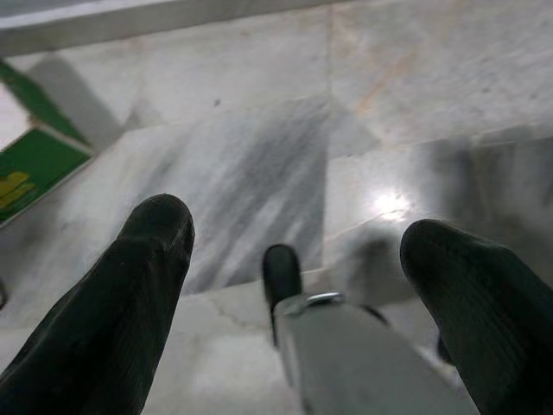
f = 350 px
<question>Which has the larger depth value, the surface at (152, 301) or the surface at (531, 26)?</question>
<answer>surface at (531, 26)</answer>
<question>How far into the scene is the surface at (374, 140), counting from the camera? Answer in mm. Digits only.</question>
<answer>665</answer>
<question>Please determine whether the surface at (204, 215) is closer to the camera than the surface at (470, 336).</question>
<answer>No</answer>
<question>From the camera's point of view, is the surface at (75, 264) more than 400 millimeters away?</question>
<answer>Yes</answer>
